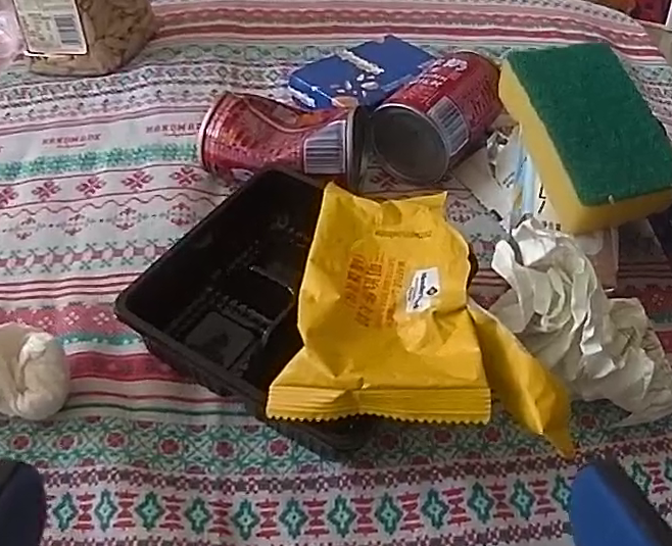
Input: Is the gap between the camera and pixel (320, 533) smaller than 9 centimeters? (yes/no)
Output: no
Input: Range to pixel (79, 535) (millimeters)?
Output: Roughly 203 millimeters.
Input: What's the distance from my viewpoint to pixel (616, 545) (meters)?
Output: I'd say 0.090 meters.
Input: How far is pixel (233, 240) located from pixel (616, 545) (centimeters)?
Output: That's roughly 22.9 centimeters.
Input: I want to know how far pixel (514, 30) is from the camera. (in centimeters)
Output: Roughly 48.1 centimeters.
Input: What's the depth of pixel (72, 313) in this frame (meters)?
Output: Depth: 0.273 meters.
